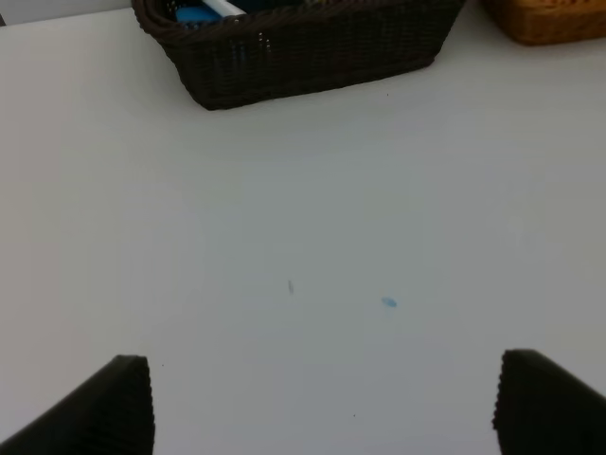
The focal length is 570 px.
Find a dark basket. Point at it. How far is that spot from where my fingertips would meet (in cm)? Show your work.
Where the fingertips would meet: at (323, 370), depth ≈ 12.4 cm
Dark basket: at (312, 58), depth ≈ 49.5 cm
Ahead = object depth − fingertip depth = 49.5 − 12.4 = 37.1 cm
Right of the fingertips ≈ 0.1 cm
Down from the fingertips ≈ -17.7 cm
Distance = √(ahead² + right² + down²) = √(37.1² + 0.1² + (-17.7)²) = 41.1 cm
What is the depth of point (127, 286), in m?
0.410
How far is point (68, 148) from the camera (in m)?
0.491
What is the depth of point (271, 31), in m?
0.454
